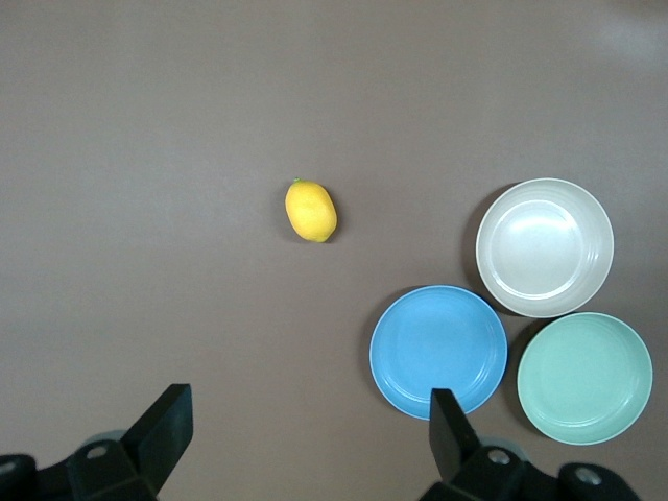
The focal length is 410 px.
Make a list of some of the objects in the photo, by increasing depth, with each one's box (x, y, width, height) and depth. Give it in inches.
yellow lemon: [285, 177, 52, 65], 20.6 in
white plate: [476, 178, 138, 139], 23.0 in
blue plate: [369, 285, 138, 135], 23.3 in
green plate: [518, 313, 134, 132], 23.7 in

